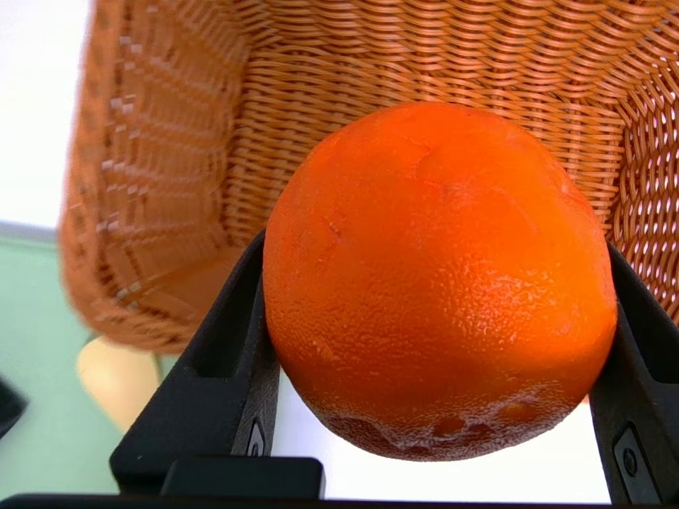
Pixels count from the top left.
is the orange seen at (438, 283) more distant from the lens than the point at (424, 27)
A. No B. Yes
A.

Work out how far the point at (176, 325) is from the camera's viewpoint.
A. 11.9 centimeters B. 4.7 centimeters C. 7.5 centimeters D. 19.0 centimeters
D.

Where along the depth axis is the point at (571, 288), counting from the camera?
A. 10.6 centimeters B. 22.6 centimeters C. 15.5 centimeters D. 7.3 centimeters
D.

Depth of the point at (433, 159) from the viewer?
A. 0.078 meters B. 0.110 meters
A.

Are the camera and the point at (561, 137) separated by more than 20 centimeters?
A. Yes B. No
A.

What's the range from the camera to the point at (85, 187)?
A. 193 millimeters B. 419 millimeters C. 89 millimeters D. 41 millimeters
A.

